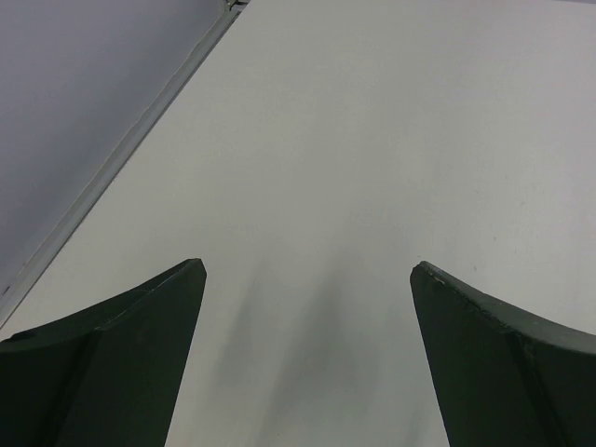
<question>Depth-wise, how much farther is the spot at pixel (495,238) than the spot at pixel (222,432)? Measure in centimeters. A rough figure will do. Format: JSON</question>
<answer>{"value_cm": 4}</answer>
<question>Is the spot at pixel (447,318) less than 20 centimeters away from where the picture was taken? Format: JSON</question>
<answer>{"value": true}</answer>
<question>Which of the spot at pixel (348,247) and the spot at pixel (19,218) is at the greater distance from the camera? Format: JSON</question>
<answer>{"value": "spot at pixel (19,218)"}</answer>
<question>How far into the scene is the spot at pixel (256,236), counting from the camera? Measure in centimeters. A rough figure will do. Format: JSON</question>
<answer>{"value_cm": 27}</answer>
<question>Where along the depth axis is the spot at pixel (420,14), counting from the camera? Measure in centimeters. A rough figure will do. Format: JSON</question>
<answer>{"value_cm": 39}</answer>
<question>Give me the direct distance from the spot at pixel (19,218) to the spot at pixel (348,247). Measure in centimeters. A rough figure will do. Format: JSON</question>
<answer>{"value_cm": 29}</answer>
